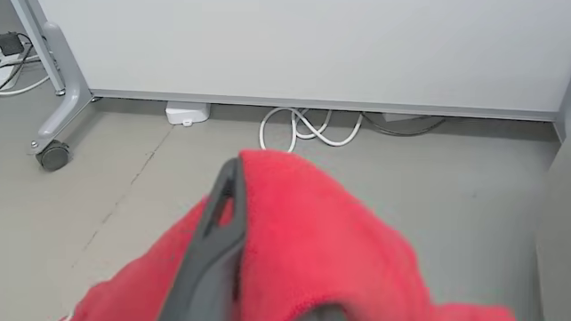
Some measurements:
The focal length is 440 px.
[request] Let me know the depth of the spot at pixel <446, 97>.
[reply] 762 mm
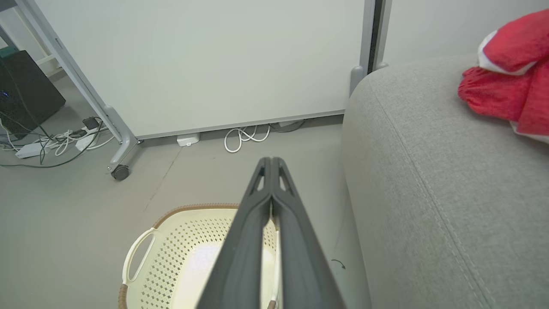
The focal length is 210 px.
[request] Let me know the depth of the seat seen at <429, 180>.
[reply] 223 mm
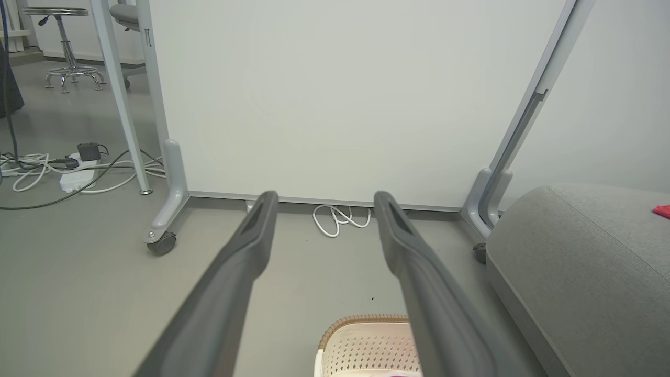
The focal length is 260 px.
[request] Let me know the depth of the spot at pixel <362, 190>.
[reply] 830 mm
